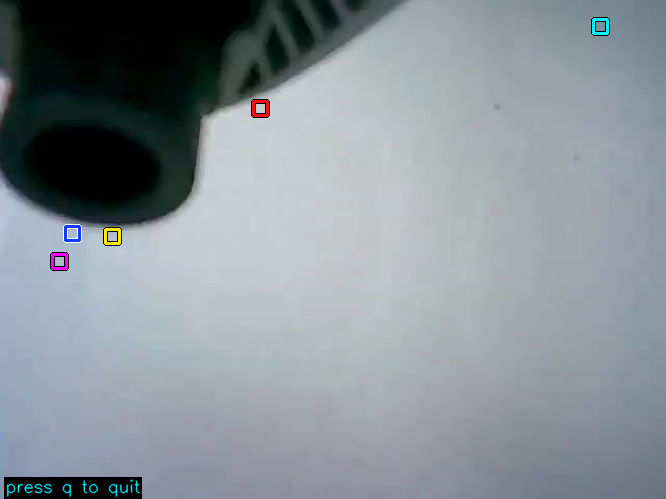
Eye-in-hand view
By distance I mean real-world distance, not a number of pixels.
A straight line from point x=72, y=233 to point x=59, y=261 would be 1.5 centimeters long.
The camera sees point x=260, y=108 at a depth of 19.8 centimeters.
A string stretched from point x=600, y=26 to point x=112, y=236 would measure 22.3 centimeters.
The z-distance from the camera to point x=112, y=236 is 21.4 centimeters.
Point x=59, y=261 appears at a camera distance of 21.8 centimeters.
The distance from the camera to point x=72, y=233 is 21.4 centimeters.
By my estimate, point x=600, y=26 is 18.7 centimeters from the camera.
